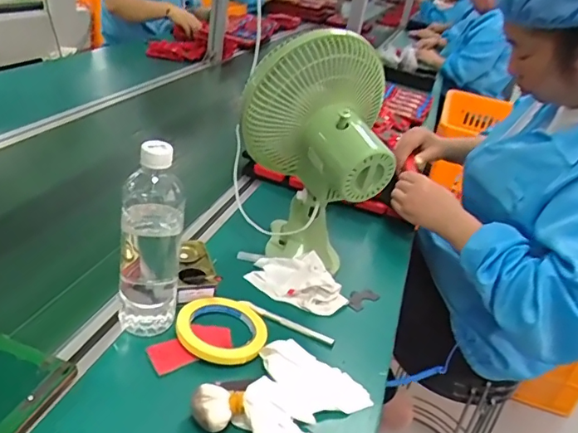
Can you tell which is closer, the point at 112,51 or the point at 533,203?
the point at 533,203

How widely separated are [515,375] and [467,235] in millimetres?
290

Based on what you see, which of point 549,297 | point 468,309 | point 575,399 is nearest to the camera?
point 549,297

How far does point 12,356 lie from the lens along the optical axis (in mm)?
500

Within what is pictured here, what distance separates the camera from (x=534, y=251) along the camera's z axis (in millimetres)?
787

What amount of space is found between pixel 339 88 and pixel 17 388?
53.8 cm

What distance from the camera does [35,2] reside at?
1.738 meters

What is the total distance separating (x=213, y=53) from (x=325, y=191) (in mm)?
1194

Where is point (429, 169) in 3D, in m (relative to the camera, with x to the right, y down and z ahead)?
(0.303, -0.101, 1.087)

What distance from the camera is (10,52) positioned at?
1378 mm

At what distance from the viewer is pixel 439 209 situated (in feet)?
2.769

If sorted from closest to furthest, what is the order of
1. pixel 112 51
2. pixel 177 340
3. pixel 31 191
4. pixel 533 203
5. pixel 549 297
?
1. pixel 177 340
2. pixel 549 297
3. pixel 533 203
4. pixel 31 191
5. pixel 112 51

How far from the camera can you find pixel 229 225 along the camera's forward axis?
0.817 metres

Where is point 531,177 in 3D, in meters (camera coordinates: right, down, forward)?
(0.388, -0.062, 0.807)

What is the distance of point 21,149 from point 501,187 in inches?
50.46

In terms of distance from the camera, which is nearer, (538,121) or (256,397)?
(256,397)

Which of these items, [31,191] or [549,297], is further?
[31,191]

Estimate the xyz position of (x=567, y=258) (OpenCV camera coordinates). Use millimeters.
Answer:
(380, 57, 689)

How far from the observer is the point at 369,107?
2.356 feet

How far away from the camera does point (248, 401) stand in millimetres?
486

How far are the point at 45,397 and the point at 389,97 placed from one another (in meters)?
1.309

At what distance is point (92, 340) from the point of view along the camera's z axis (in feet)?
1.879

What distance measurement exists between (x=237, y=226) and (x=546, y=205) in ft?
1.599
